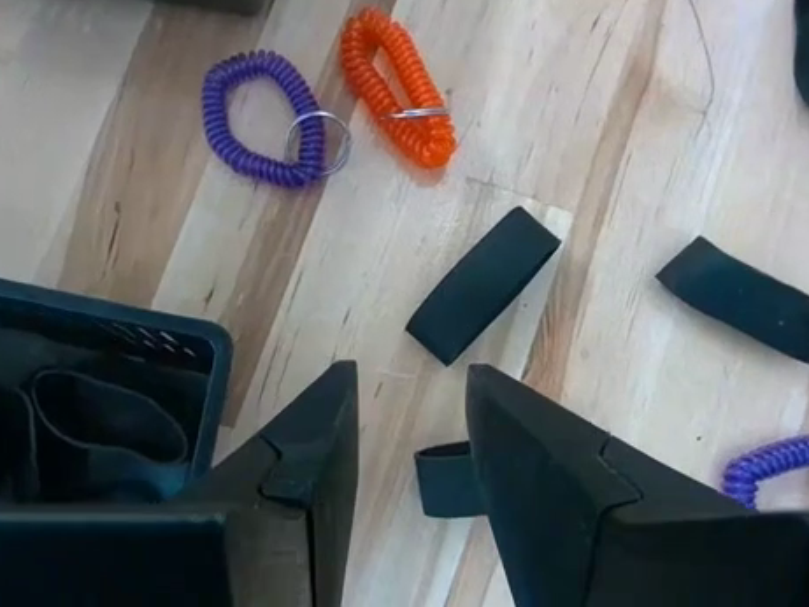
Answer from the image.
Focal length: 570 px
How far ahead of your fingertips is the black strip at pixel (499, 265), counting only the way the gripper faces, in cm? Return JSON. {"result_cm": 8.7}
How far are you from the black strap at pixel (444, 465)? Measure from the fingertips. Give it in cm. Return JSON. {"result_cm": 8.1}
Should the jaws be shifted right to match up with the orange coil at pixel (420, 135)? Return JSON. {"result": true}
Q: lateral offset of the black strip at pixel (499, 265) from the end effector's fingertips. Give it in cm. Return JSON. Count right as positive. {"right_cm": 3.8}
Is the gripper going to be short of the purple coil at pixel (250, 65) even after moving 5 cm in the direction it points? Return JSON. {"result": true}
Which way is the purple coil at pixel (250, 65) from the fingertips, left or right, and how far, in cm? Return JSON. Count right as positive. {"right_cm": -4.9}
